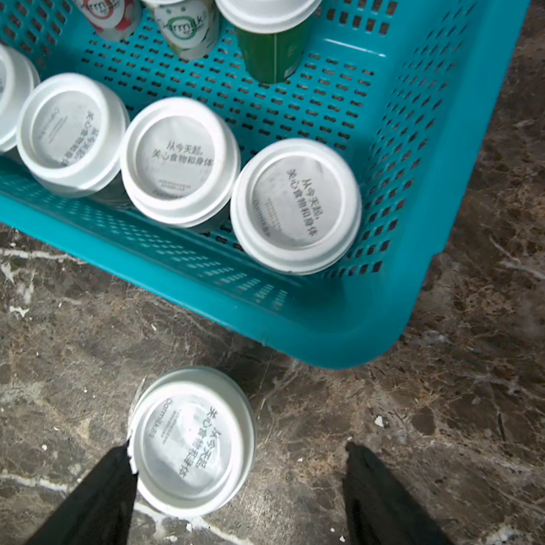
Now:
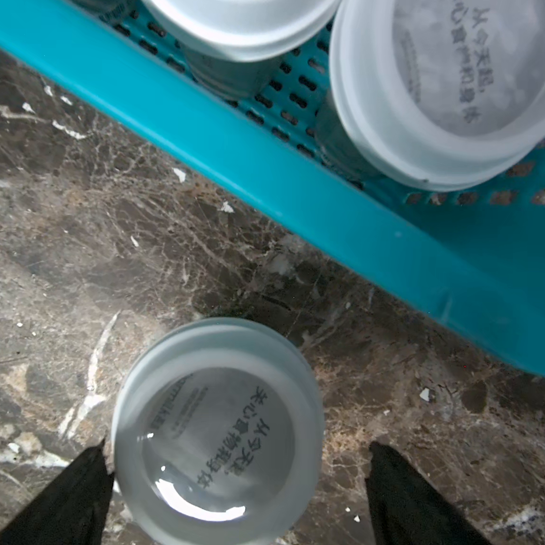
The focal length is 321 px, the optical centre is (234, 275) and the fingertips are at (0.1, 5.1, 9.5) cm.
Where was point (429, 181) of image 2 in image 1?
[292, 271]
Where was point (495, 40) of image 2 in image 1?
[318, 192]
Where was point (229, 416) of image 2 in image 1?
[195, 427]
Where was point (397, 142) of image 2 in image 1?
[267, 256]
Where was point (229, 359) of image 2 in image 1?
[190, 389]
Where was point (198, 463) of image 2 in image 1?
[179, 459]
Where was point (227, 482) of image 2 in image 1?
[197, 471]
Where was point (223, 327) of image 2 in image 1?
[190, 368]
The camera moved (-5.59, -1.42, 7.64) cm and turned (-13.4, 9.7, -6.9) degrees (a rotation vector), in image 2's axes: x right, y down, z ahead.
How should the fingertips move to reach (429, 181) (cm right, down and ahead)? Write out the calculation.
Match in image 1: (292, 271)
Lens distortion: small
Without the rotation = (292, 271) rotated by (13.4, -9.7, 6.9) degrees = (242, 199)
Disparity in x = 242 - 429 = -187 px
Pixels from centre = 242 - 234 = 8 px
Depth = (focal length · move right - pixels from centre · move ahead) / disparity = (321 · (-5.59) - 8 · 7.64) / (-187) = (-1794.39 - 61.12) / (-187) = -1855.51 / (-187) = 9.9 cm
Right of the camera ≈ 6.0 cm
Down from the camera ≈ -2.7 cm
Offset = (right, down, depth) - fingertips = (6.0, -2.7, 9.9) - (0.1, 5.1, 9.5) = (5.9, -7.8, 0.4) cm
Between the fingers? no
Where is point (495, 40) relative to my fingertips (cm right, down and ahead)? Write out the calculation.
Match in image 1: (318, 192)
Lens distortion: small
Without the rotation = (318, 192) rotated by (13.4, -9.7, 6.9) degrees = (281, 118)
Disparity in x = 281 - 495 = -214 px
Pixels from centre = 281 - 234 = 47 px
Depth = (focal length · move right - pixels from centre · move ahead) / disparity = (321 · (-5.59) - 47 · 7.64) / (-214) = (-1794.39 - 359.08) / (-214) = -2153.47 / (-214) = 10.1 cm
Right of the camera ≈ 8.3 cm
Down from the camera ≈ -7.0 cm
Offset = (right, down, depth) - fingertips = (8.3, -7.0, 10.1) - (0.1, 5.1, 9.5) = (8.2, -12.1, 0.6) cm
Between the fingers? no
